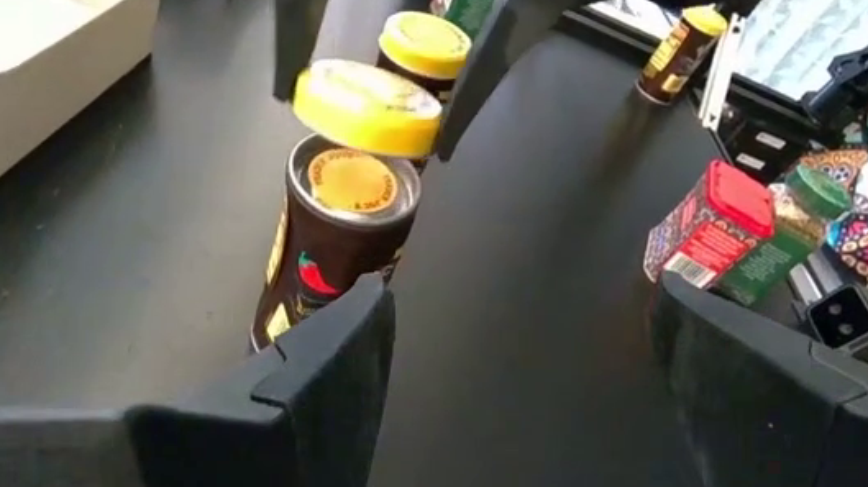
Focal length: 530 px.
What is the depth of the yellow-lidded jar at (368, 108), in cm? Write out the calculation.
Real size ~ 4.3 cm
Edge pixels: (298, 89), (438, 127)
Size in pixels = sqrt((438 - 298)**2 + (127 - 89)**2) = 145 px
Distance from the camera = focal length * real size / size in pixels = 530 * 4.3 / 145 = 15.7 cm
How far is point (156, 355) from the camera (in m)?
0.220
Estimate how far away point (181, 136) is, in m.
0.307
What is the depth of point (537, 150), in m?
0.447
